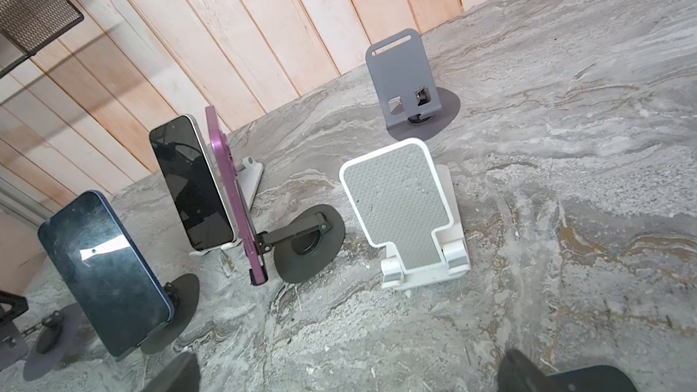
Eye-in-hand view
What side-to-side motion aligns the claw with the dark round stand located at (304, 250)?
It's 4.0 cm left.

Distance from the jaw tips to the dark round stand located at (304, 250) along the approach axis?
22.1 cm from the fingertips.

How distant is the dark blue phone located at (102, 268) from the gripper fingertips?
The gap is 34.8 cm.

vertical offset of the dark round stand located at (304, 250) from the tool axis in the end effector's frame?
Move the gripper 14.0 cm down.

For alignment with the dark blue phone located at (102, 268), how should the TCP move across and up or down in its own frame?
It's 23.6 cm left and 14.9 cm down.

